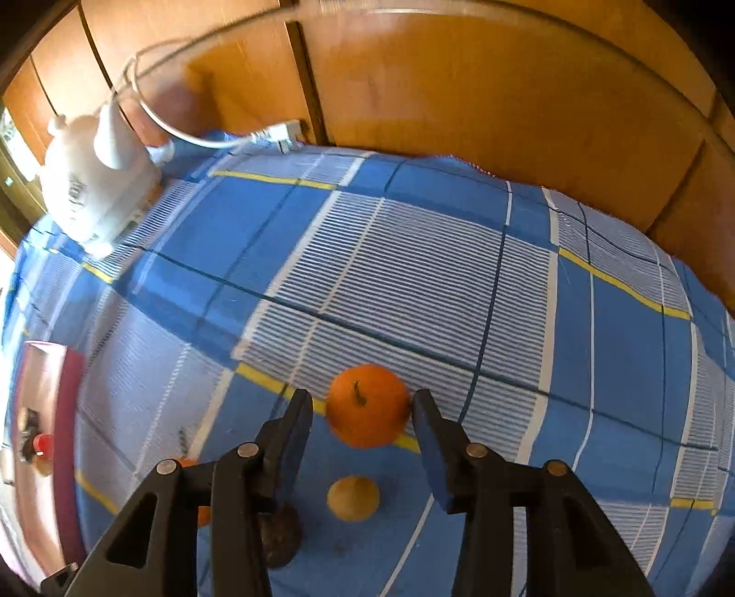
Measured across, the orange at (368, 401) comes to 35mm.
